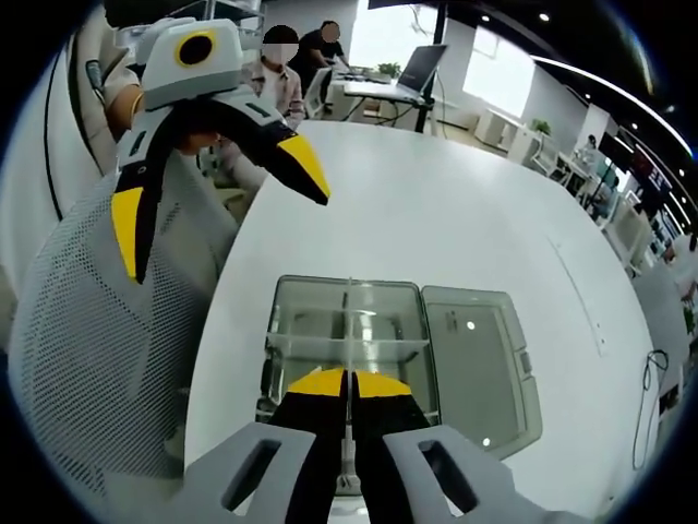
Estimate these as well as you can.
the point at (283,100) depth estimate = 99.8 cm
the point at (199,181) camera range = 21.6 cm
depth reading for the point at (295,81) = 100.2 cm
depth to the point at (321,268) = 24.9 cm
farther object (the point at (202,318) | the point at (397,211)) = The point at (397,211)
depth of the point at (205,142) = 14.3 cm
the point at (199,181) ↔ the point at (397,211) distance = 27.3 cm
